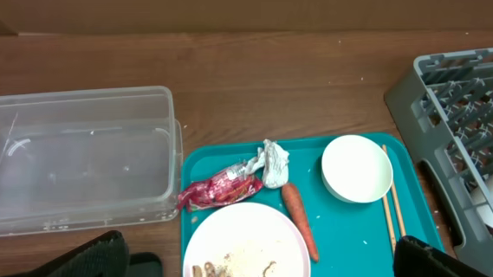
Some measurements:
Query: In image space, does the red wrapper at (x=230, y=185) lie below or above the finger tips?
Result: above
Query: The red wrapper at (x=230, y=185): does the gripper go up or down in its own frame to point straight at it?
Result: down
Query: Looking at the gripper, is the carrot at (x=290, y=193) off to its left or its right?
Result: right
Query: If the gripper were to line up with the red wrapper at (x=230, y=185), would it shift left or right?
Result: left
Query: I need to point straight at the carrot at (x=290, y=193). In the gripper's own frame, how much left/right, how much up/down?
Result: right: 1.9 inches / down: 7.8 inches
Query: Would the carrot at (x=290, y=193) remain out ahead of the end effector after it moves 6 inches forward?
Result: yes
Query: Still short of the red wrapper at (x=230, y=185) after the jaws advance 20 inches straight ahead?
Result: no
